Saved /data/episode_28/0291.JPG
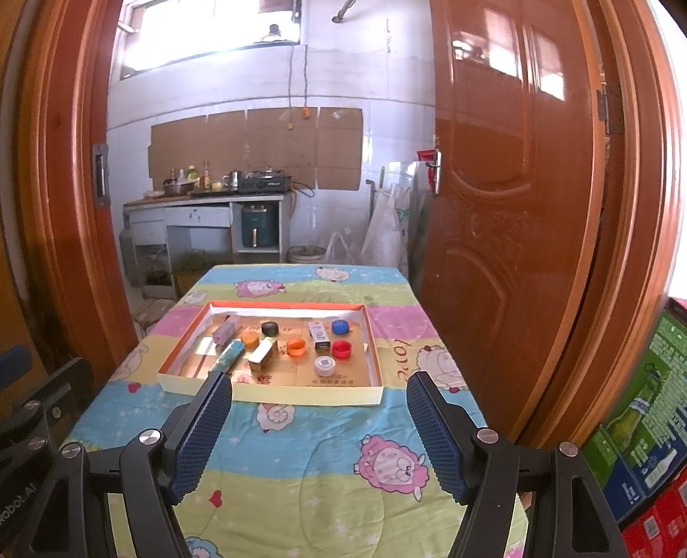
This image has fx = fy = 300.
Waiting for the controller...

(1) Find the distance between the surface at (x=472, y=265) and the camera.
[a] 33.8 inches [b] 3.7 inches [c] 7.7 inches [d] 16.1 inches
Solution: [a] 33.8 inches
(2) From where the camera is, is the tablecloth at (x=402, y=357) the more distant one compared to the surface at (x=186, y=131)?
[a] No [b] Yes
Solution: [a] No
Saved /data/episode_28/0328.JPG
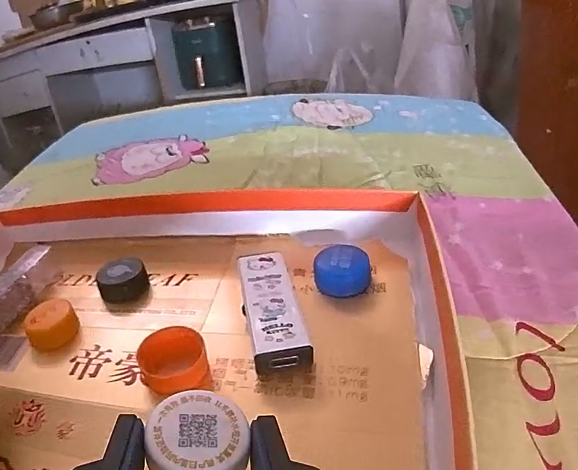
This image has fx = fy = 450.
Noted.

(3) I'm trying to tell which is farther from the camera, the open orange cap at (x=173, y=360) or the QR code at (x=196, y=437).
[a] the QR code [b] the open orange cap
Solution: [b] the open orange cap
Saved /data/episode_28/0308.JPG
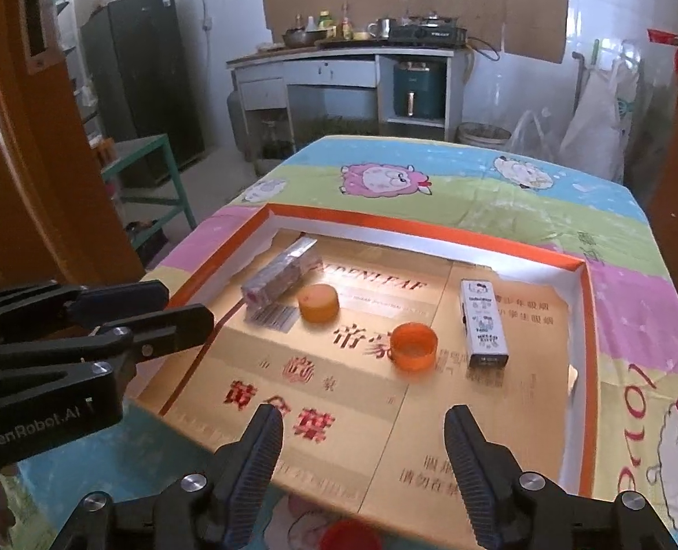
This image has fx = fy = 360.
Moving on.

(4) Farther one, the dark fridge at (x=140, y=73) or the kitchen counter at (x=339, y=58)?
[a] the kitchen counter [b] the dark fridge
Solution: [b] the dark fridge
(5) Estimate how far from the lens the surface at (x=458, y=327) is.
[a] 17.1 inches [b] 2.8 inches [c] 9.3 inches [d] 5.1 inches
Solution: [c] 9.3 inches
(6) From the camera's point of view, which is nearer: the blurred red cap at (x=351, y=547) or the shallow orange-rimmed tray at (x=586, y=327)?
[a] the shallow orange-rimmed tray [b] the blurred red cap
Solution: [b] the blurred red cap
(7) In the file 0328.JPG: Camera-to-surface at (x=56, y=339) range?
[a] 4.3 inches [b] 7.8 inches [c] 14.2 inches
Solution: [b] 7.8 inches
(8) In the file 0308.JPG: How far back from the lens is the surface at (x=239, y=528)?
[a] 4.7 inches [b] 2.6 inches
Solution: [b] 2.6 inches
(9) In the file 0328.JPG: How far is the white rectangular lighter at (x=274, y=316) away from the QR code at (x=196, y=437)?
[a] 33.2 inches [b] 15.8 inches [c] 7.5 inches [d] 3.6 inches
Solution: [d] 3.6 inches
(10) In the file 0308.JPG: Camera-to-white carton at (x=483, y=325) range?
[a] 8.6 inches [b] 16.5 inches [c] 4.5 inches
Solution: [a] 8.6 inches
